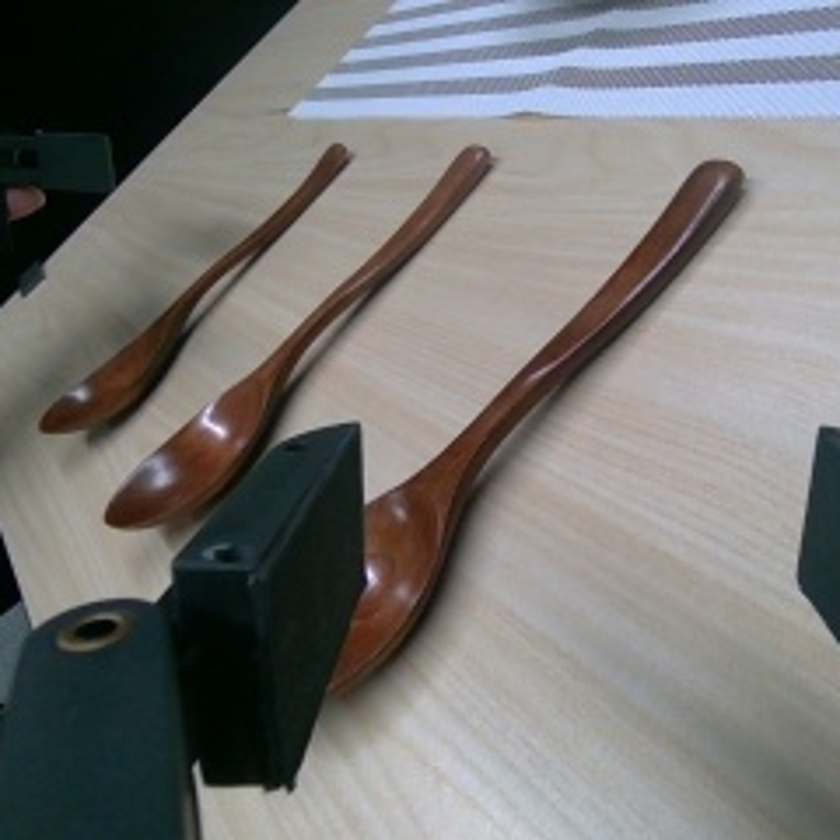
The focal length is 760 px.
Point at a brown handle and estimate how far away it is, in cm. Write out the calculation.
Location: (684, 229)
Endpoints: (445, 486), (738, 166)
Apparent size = √((738 − 445)² + (486 − 166)²) = 434 px
Real size ≈ 11.2 cm
Depth = focal length × real size ÷ apparent size = 760 × 11.2 ÷ 434 = 19.6 cm
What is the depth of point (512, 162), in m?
0.277
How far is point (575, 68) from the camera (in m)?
0.293
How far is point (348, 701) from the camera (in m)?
0.172
